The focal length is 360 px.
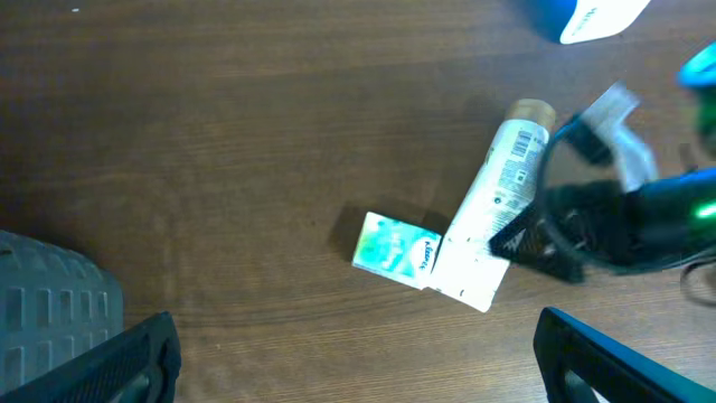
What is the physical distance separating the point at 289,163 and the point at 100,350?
1.069ft

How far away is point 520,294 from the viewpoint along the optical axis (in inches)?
14.30

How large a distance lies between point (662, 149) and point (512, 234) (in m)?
0.263

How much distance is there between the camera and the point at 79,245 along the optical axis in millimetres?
360

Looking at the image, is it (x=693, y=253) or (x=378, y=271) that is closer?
(x=693, y=253)

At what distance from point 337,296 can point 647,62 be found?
45.8 cm

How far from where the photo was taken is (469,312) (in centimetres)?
35.7

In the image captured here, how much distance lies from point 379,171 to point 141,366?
0.325 metres

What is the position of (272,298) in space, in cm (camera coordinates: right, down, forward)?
(-8.5, 9.4, 35.5)

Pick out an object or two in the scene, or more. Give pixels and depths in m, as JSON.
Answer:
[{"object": "white tube", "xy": [500, 184], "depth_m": 0.348}, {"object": "scanner", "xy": [587, 17], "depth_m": 0.395}]

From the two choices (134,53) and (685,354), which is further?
(134,53)

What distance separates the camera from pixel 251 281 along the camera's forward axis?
1.174 feet

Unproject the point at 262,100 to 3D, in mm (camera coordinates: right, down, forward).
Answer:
(-108, -114, 405)

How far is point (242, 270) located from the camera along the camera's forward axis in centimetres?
36.0

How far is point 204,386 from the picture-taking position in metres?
0.334

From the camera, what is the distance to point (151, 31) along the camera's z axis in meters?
0.422

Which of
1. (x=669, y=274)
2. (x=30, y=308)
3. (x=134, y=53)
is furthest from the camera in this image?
(x=134, y=53)

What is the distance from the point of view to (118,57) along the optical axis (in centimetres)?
41.2
